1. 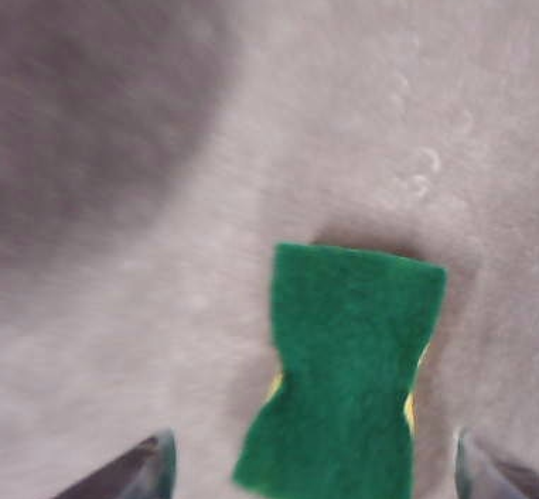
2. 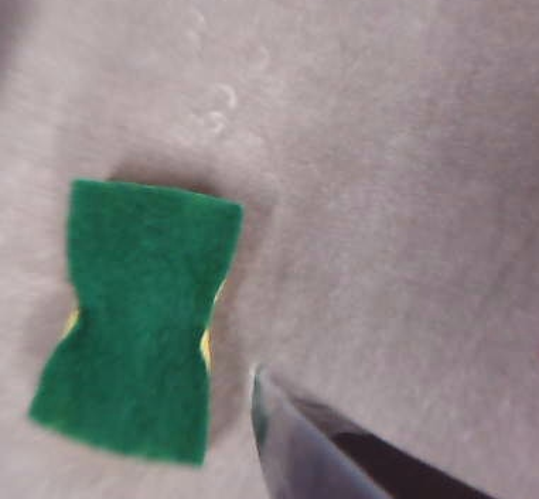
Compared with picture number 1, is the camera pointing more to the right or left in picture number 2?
right
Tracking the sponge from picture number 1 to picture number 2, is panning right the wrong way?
yes
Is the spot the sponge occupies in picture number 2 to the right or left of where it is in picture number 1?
left
